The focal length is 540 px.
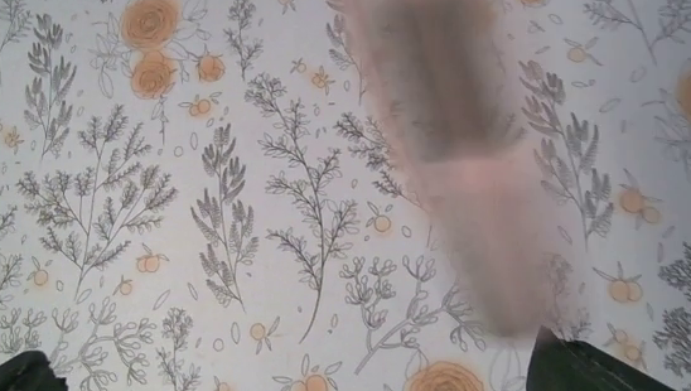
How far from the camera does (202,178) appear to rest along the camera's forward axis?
0.316m

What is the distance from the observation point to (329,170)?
31.3 centimetres

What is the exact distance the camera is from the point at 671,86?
1.026ft

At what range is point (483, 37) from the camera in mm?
328

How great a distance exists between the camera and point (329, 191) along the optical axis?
310mm

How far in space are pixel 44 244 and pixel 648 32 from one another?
0.375 meters

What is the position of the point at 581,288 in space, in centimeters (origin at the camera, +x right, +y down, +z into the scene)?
(12.0, 4.7, 28.8)

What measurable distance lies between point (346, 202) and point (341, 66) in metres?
0.085

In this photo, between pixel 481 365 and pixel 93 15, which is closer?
pixel 481 365

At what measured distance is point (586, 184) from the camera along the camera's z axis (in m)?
0.302

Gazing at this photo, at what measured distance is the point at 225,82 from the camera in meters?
0.332

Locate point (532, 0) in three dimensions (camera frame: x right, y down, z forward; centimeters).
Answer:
(11.1, -11.7, 33.2)

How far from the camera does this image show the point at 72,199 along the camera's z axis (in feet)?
1.044

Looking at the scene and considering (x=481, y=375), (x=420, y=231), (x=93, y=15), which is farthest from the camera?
(x=93, y=15)

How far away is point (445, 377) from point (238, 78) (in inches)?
8.20

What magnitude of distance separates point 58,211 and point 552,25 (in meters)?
0.317

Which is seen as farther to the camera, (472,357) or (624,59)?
(624,59)

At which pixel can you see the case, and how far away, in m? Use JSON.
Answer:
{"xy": [447, 93], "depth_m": 0.320}
